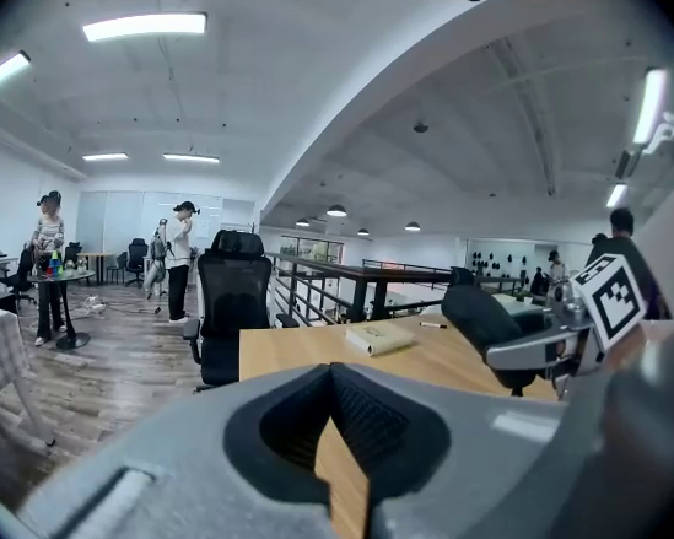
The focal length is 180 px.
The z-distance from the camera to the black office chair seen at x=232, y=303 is 1.16 m.
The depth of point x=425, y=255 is 6.44 m.
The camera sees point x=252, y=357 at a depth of 0.47 m.
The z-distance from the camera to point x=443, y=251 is 6.09 m.
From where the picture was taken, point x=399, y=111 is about 2.56 m away.
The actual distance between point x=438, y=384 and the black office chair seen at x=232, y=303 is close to 1.24 m.
